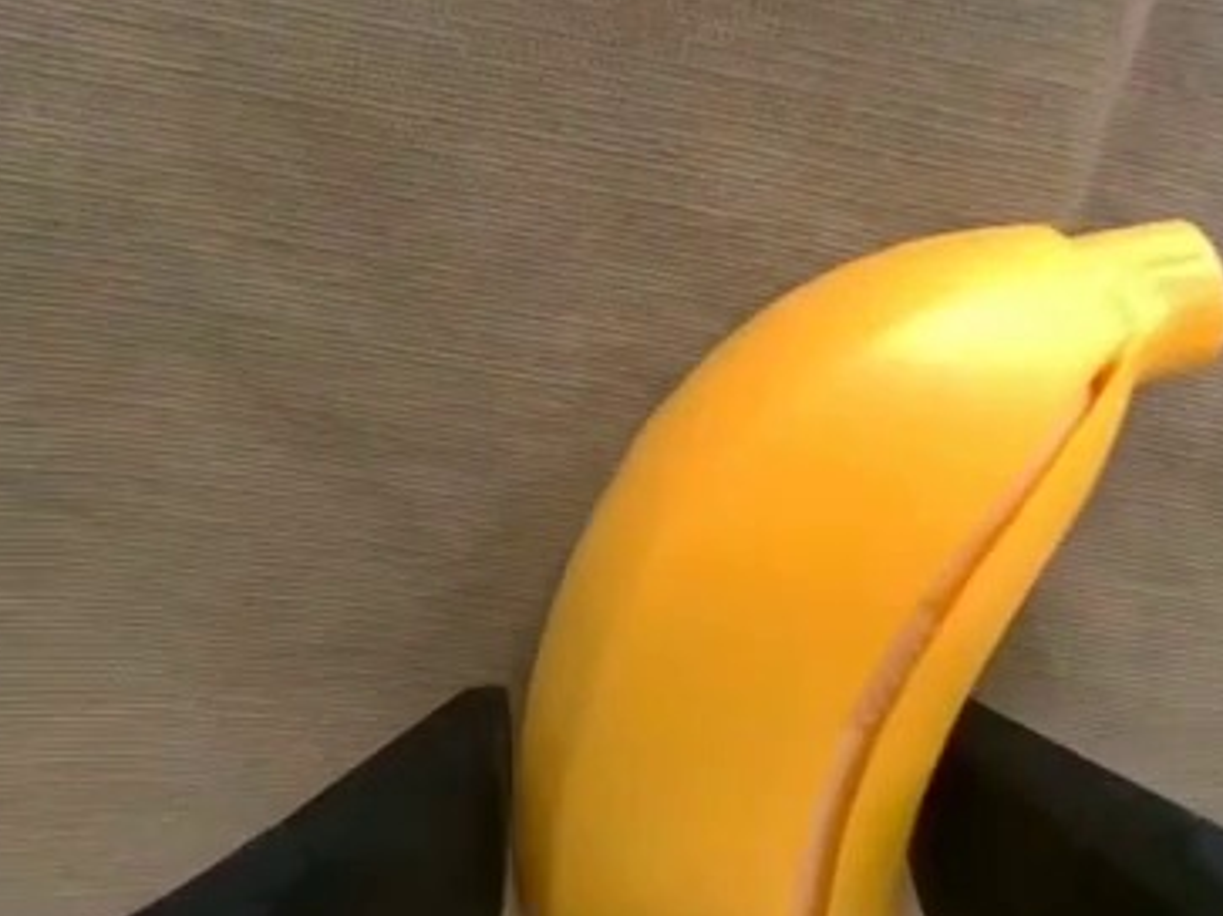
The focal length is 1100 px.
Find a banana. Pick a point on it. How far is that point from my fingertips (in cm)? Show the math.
Where the fingertips would meet: at (718, 728), depth ≈ 10.9 cm
Banana: at (843, 500), depth ≈ 8.4 cm
Ahead = object depth - fingertip depth = 8.4 - 10.9 = -2.5 cm
Right of the fingertips ≈ 0.7 cm
Down from the fingertips ≈ -2.2 cm
Straight-line distance = √(ahead² + right² + down²) = √((-2.5)² + 0.7² + (-2.2)²) = 3.4 cm
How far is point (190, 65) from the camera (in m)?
0.087
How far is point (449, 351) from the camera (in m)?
0.096
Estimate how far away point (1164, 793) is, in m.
0.121
